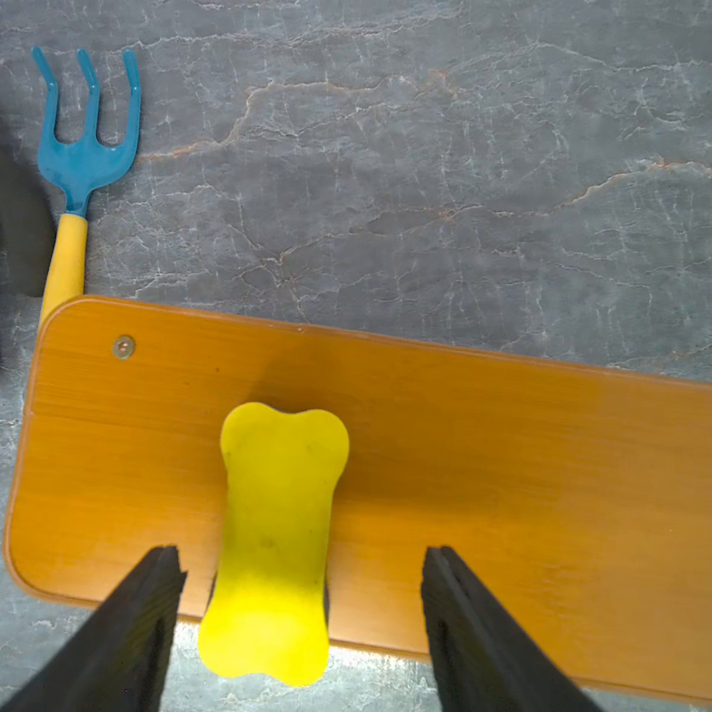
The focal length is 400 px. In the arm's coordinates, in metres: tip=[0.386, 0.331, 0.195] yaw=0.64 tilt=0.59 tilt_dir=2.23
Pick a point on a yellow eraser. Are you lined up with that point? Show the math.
Yellow eraser: at (264, 633)
Going straight down, the gripper lands at: (300, 544)
Offset right in the image ≈ -0.010 m
Offset up in the image ≈ -0.023 m
Image right, in the arm's axes = (cos(yaw), sin(yaw)) = (cos(0.64), sin(0.64)) = (0.802, 0.597)
Image up, in the arm's axes = (-sin(yaw), cos(yaw)) = (-0.597, 0.802)
Move = offset right * image right + offset up * image up = -0.010 * (0.802, 0.597) + (-0.023) * (-0.597, 0.802) = (0.006, -0.024) m
New position = tip + move = (0.386, 0.331) + (0.006, -0.024) = (0.392, 0.307) m
Distance to move = sqrt(0.006^2 + (-0.024)^2) = 0.025 m
Lined up (within 0.02 m)? 0.025 >= 0.02, so no
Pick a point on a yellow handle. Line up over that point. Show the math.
Yellow handle: at (66, 268)
Going straight down, the gripper lands at: (300, 544)
Offset right in the image ≈ -0.162 m
Offset up in the image ≈ 0.121 m
Image right, in the arm's axes = (cos(yaw), sin(yaw)) = (cos(0.64), sin(0.64)) = (0.802, 0.597)
Image up, in the arm's axes = (-sin(yaw), cos(yaw)) = (-0.597, 0.802)
Move = offset right * image right + offset up * image up = -0.162 * (0.802, 0.597) + 0.121 * (-0.597, 0.802) = (-0.202, 0.000) m
New position = tip + move = (0.386, 0.331) + (-0.202, 0.000) = (0.184, 0.331) m
Distance to move = sqrt((-0.202)^2 + 0.000^2) = 0.202 m
Lined up before moving (within 0.02 m)? 0.202 >= 0.02, so no
